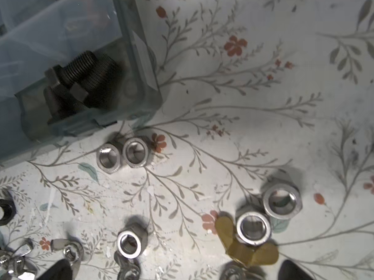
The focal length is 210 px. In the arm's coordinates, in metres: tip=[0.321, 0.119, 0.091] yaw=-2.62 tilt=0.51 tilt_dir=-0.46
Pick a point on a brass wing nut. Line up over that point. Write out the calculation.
Brass wing nut: at (246, 250)
Spot straight below the gripper: (201, 213)
Gap right in the picture: about 0.034 m
Gap up in the picture: about -0.019 m
Picture right, in the arm's axes = (cos(yaw), sin(yaw)) = (cos(-2.62), sin(-2.62)) = (-0.867, -0.498)
Picture up, in the arm's axes = (-sin(yaw), cos(yaw)) = (0.498, -0.867)
Move = gap right * picture right + gap up * picture up = 0.034 * (-0.867, -0.498) + (-0.019) * (0.498, -0.867) = (-0.039, 0.000) m
New position = tip + move = (0.321, 0.119) + (-0.039, 0.000) = (0.282, 0.119) m
Distance to move = sqrt((-0.039)^2 + 0.000^2) = 0.039 m
Already lined up (within 0.02 m)? 0.039 >= 0.02, so no
